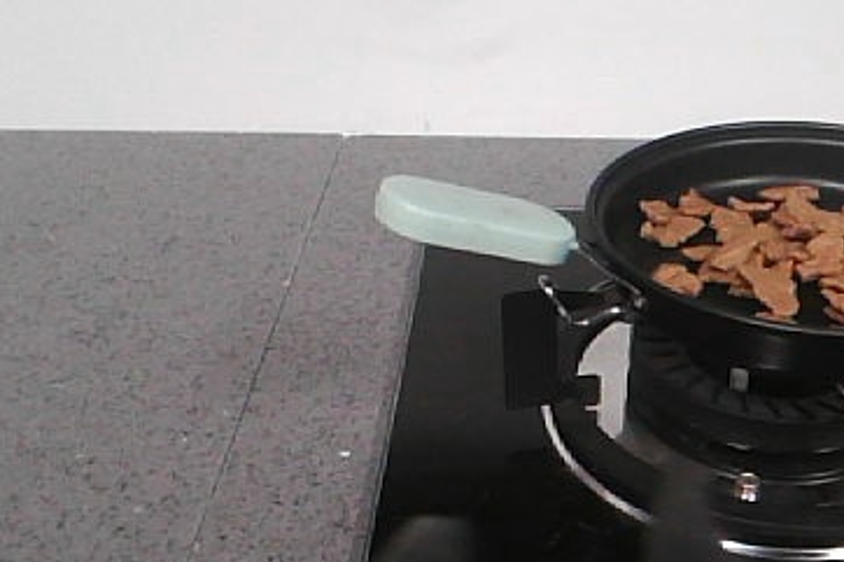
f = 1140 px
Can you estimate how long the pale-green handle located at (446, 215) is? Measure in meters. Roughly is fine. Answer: Looks like 0.06 meters.
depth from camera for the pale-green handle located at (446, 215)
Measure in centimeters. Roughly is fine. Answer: About 34 centimeters from the camera.
